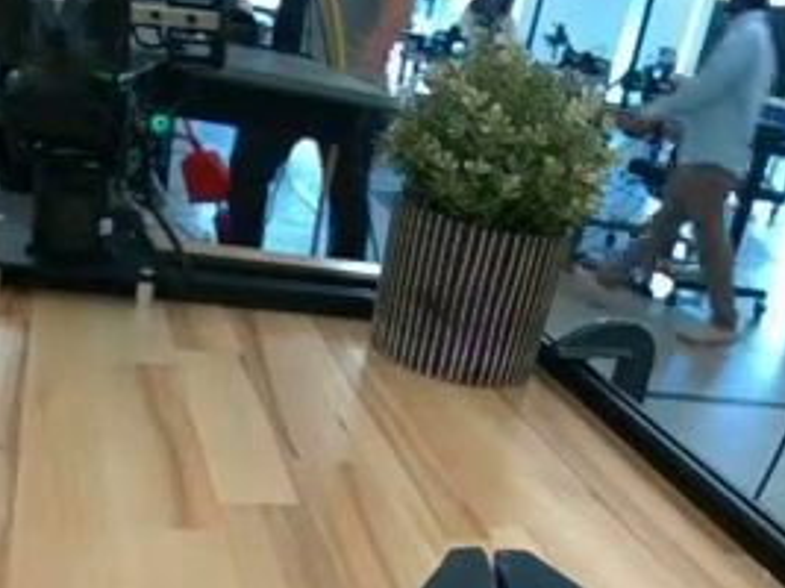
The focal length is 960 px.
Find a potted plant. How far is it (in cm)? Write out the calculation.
Pixel: (498, 151)
Edge pixels: (413, 368), (534, 65)
Size in pixels = √((534 - 413)² + (368 - 65)²) = 326 px
Actual size ≈ 22.7 cm
Distance = focal length · actual size / size in pixels = 960 · 22.7 / 326 = 66.8 cm
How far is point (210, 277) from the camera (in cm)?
75.5
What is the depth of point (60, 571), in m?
0.389
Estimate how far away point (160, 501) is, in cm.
45.7
